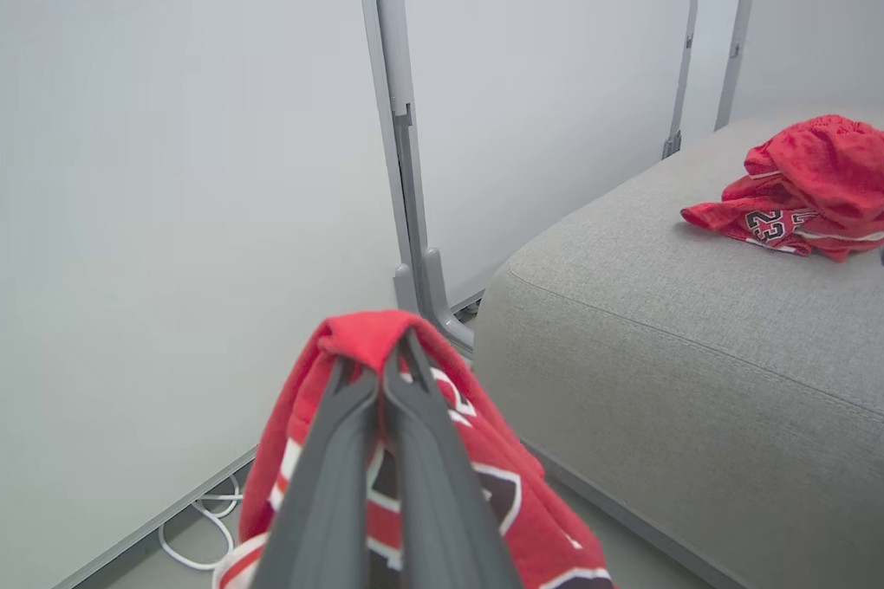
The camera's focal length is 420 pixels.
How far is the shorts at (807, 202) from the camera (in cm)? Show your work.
Physical span ≈ 12.9 cm
Opposite edges: (795, 253), (828, 116)
Span in pixels = sqrt((828 - 795)^2 + (253 - 116)^2) = 141 px
Distance from the camera = focal length * physical span / span in pixels = 420 * 12.9 / 141 = 38.4 cm
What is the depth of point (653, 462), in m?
0.402
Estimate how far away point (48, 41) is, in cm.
37.6
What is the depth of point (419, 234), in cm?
78.6
